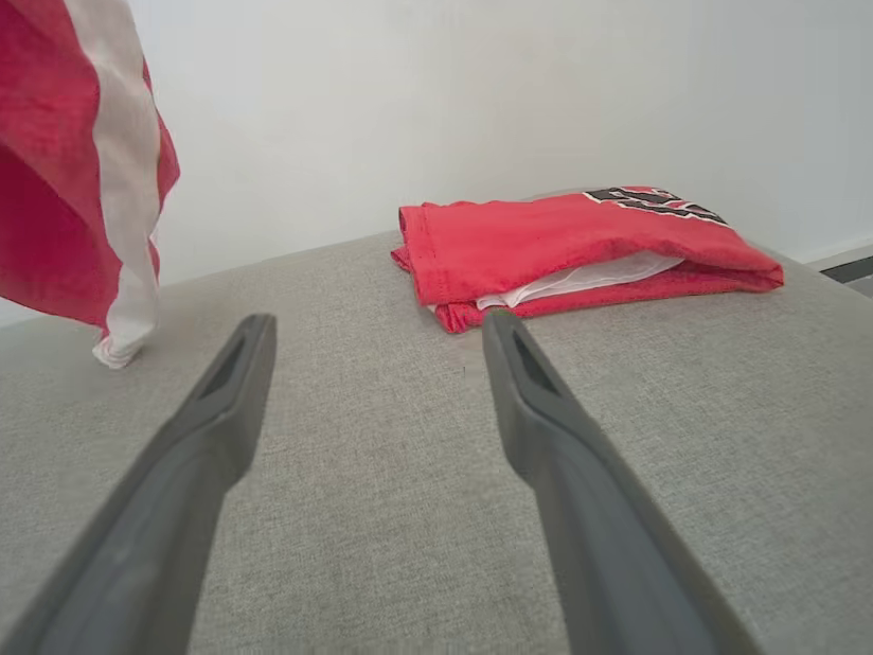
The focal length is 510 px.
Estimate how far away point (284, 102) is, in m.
0.545
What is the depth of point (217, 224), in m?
0.589
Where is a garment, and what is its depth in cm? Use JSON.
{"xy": [484, 248], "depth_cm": 32.4}
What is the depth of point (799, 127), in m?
0.663
